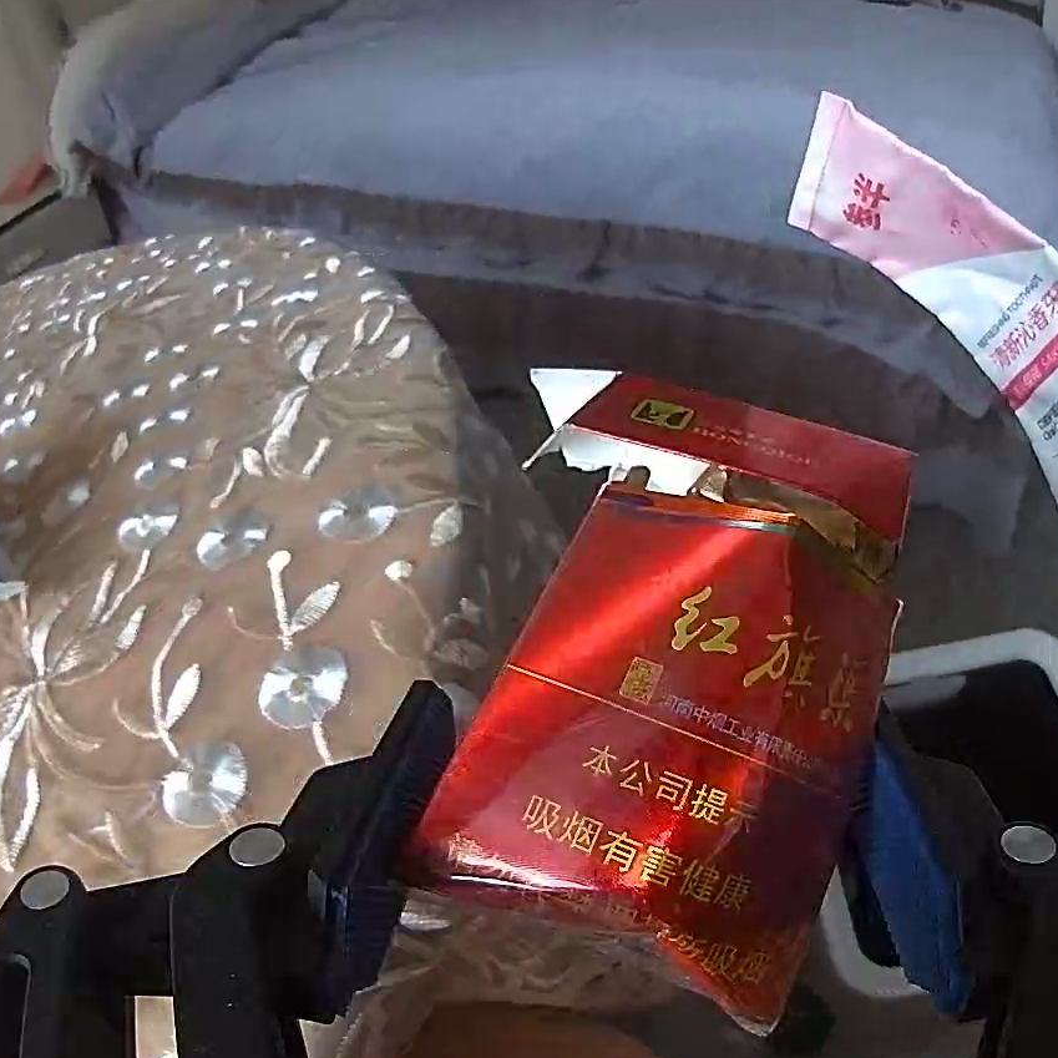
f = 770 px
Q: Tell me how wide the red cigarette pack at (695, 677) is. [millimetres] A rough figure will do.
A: 47 mm
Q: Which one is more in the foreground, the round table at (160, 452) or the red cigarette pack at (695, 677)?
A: the red cigarette pack
